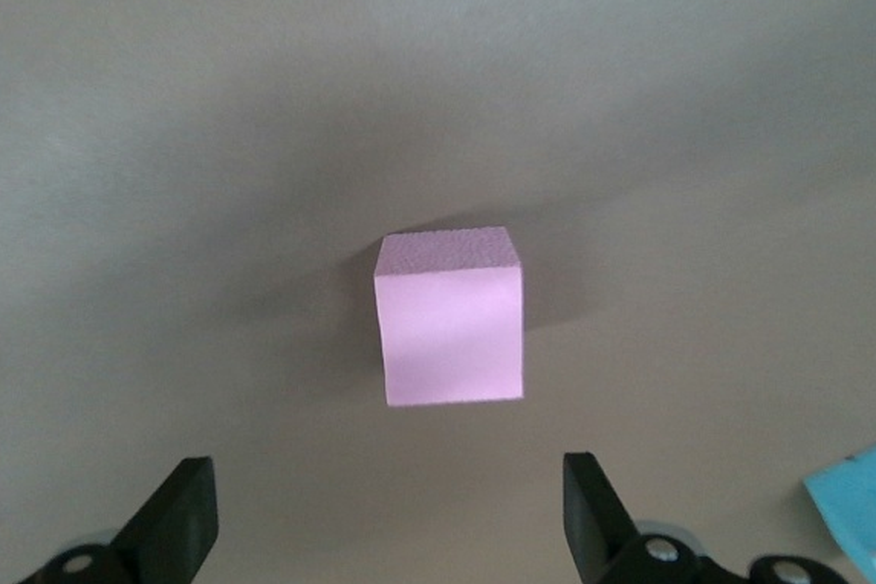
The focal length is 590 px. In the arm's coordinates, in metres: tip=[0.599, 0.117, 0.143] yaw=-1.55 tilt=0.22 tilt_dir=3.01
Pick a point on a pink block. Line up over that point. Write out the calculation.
Pink block: at (448, 286)
Spot straight below the gripper: (408, 327)
Error right in the picture ≈ 0.016 m
Error up in the picture ≈ 0.019 m
Picture right, in the arm's axes = (cos(yaw), sin(yaw)) = (cos(-1.55), sin(-1.55)) = (0.021, -1.000)
Picture up, in the arm's axes = (-sin(yaw), cos(yaw)) = (1.000, 0.021)
Move = error right × picture right + error up × picture up = 0.016 × (0.021, -1.000) + 0.019 × (1.000, 0.021) = (0.019, -0.016) m
Goal = tip + move = (0.599, 0.117) + (0.019, -0.016) = (0.618, 0.101) m
Length of the move = √(0.019² + (-0.016)²) = 0.025 m
Lined up before the move (within 0.02 m)? 0.025 ≥ 0.02, so no
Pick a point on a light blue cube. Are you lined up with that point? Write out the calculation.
Light blue cube: at (863, 496)
Spot straight below the gripper: (408, 327)
Error right in the picture ≈ 0.246 m
Error up in the picture ≈ -0.129 m
Picture right, in the arm's axes = (cos(yaw), sin(yaw)) = (cos(-1.55), sin(-1.55)) = (0.021, -1.000)
Picture up, in the arm's axes = (-sin(yaw), cos(yaw)) = (1.000, 0.021)
Move = error right × picture right + error up × picture up = 0.246 × (0.021, -1.000) + (-0.129) × (1.000, 0.021) = (-0.124, -0.249) m
Goal = tip + move = (0.599, 0.117) + (-0.124, -0.249) = (0.475, -0.132) m
Length of the move = √((-0.124)² + (-0.249)²) = 0.278 m
Lined up (within 0.02 m)? 0.278 ≥ 0.02, so no
